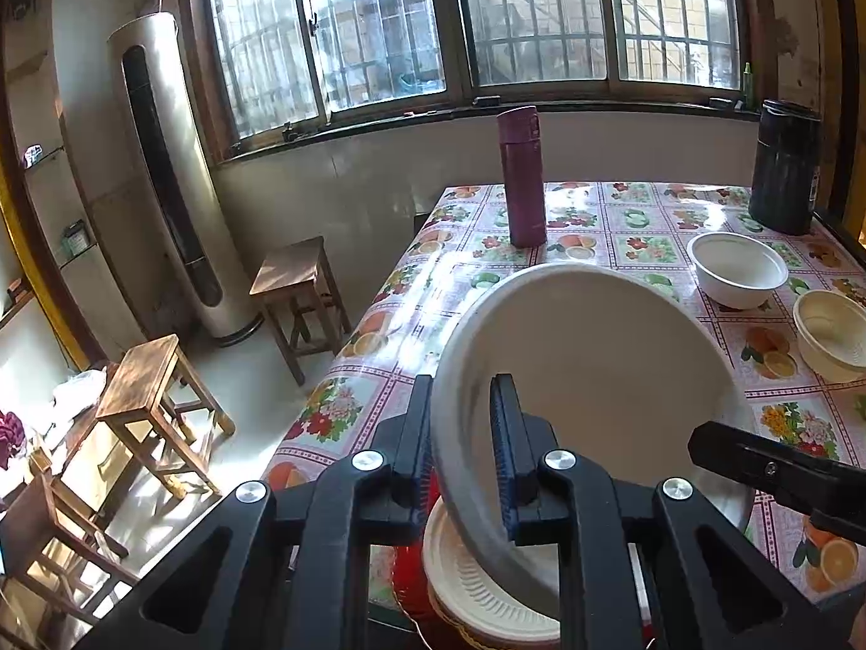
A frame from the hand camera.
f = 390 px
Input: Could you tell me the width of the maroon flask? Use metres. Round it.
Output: 0.06 m
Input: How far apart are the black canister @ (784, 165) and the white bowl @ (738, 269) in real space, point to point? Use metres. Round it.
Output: 0.28 m
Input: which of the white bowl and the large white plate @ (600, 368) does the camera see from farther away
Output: the white bowl
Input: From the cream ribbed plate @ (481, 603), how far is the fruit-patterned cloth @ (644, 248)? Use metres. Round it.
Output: 0.54 m
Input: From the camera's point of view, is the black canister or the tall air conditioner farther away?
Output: the tall air conditioner
